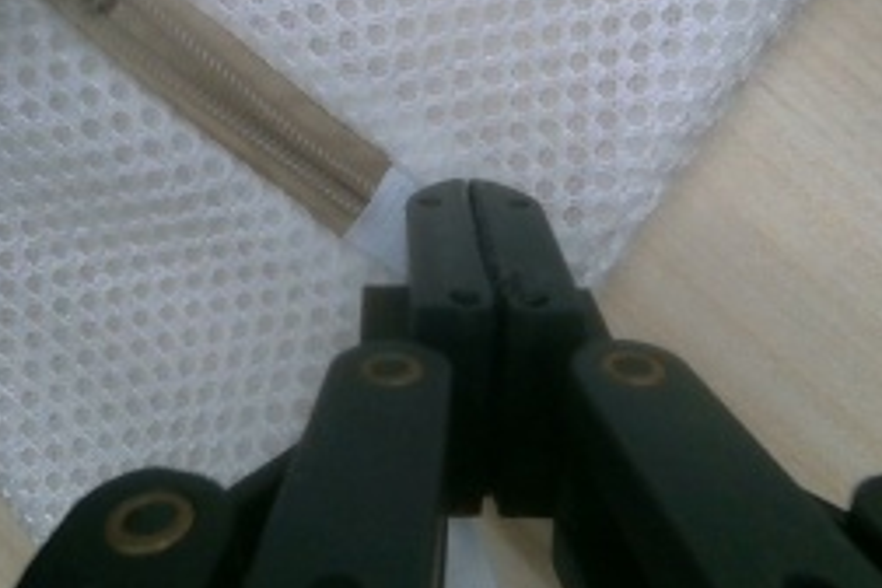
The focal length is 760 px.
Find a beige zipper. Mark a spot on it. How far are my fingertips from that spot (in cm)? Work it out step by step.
Where the fingertips would meet: pixel (457, 254), depth ~ 11.2 cm
Beige zipper: pixel (187, 71), depth ~ 10.9 cm
Ahead = object depth - fingertip depth = 10.9 - 11.2 = -0.3 cm
Right of the fingertips ~ -3.9 cm
Down from the fingertips ~ -2.6 cm
Straight-line distance = sqrt(ahead**2 + right**2 + down**2) = sqrt((-0.3)**2 + (-3.9)**2 + (-2.6)**2) = 4.7 cm
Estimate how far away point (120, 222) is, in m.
0.11
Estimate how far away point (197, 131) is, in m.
0.11
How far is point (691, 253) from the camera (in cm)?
10.4
